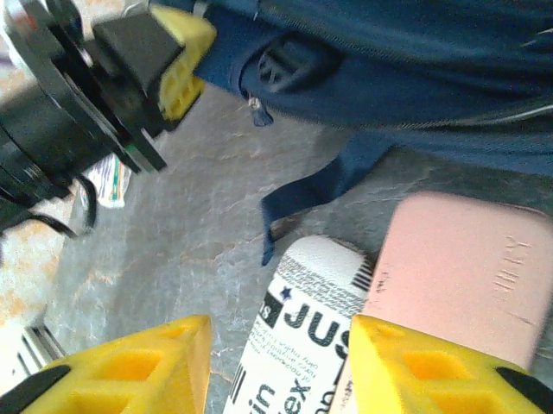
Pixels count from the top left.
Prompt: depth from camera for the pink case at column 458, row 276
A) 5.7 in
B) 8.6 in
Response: A

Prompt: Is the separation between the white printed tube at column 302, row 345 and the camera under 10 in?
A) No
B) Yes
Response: B

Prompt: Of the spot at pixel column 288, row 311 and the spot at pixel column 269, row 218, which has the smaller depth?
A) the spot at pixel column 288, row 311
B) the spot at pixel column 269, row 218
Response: A

